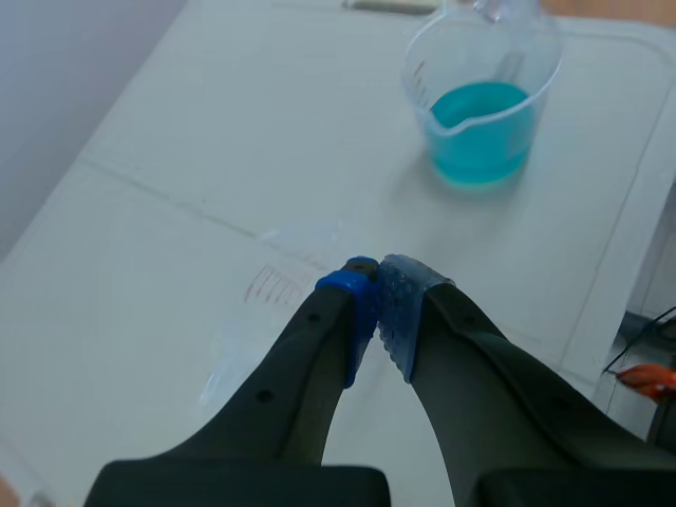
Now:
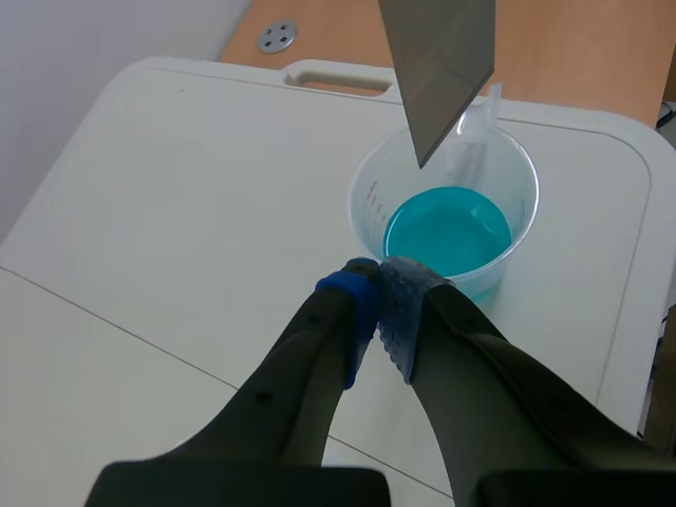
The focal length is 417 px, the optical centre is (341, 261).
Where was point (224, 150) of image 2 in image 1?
[284, 64]
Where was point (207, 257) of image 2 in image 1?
[265, 150]
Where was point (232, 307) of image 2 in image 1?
[286, 190]
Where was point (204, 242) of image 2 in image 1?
[263, 139]
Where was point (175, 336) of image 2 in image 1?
[234, 213]
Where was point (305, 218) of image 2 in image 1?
[355, 117]
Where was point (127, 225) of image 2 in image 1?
[195, 127]
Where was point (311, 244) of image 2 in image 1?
[358, 138]
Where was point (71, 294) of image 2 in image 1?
[144, 182]
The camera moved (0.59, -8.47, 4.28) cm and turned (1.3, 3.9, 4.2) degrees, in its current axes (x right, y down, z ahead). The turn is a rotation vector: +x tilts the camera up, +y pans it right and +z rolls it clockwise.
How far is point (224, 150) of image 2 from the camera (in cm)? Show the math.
Match in image 1: (284, 64)
Lens distortion: small
Corrected for the turn = (284, 64) rotated by (-1.3, -3.9, -4.2) degrees = (241, 79)
Shift in y = 79 - 150 = -71 px
Pixels from centre = 79 - 261 = -182 px
Depth = (focal length × move down - pixels from centre × move ahead) / shift = (417 × (-8.47) - (-182) × 4.28) / (-71) = (-3531.99 - (-778.96)) / (-71) = -2753.03 / (-71) = 38.8 cm
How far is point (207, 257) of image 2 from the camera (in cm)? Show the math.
Match in image 1: (265, 150)
Lens distortion: small
Corrected for the turn = (265, 150) rotated by (-1.3, -3.9, -4.2) degrees = (228, 165)
Shift in y = 165 - 257 = -92 px
Pixels from centre = 165 - 261 = -96 px
Depth = (focal length × move down - pixels from centre × move ahead) / shift = (417 × (-8.47) - (-96) × 4.28) / (-92) = (-3531.99 - (-410.88)) / (-92) = -3121.11 / (-92) = 33.9 cm
